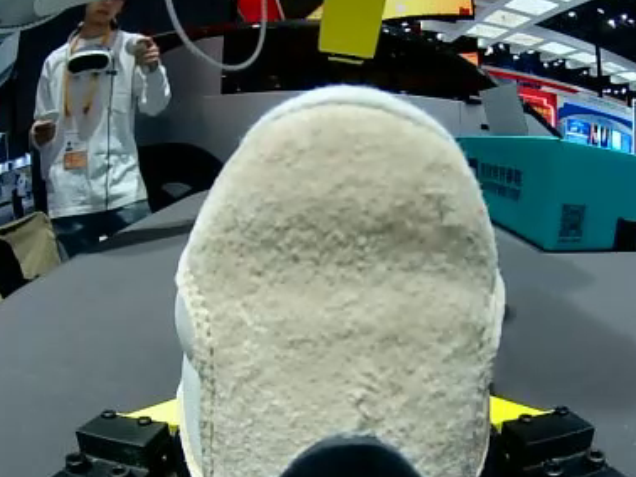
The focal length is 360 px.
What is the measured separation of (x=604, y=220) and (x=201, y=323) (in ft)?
1.628

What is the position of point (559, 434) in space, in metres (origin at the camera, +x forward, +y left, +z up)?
(0.058, -0.054, -0.043)

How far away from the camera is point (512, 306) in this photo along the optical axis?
246mm

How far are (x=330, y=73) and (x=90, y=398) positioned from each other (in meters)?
2.697

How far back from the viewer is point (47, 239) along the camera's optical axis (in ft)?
4.999

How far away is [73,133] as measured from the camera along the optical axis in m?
1.014

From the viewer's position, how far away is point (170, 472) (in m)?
0.069

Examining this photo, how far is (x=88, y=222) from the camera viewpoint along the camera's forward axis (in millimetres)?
1087

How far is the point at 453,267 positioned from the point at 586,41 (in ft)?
25.244

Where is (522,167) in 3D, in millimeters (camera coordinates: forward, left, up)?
(425, -276, 103)

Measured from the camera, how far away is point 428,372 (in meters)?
0.057

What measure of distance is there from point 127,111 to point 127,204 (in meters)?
0.348

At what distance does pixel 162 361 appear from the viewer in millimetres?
190

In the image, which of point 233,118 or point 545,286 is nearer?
point 545,286

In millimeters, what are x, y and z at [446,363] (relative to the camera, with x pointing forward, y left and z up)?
(58, -23, -22)

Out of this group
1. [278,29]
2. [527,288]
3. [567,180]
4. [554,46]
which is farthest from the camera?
[554,46]

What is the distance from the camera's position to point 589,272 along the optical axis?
303 mm

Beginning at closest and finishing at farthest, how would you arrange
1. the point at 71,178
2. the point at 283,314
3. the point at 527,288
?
the point at 283,314 → the point at 527,288 → the point at 71,178

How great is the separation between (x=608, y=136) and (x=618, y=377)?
6783 millimetres

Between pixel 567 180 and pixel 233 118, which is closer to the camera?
pixel 567 180

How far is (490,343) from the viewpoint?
0.197ft

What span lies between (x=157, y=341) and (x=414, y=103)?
103.43 inches
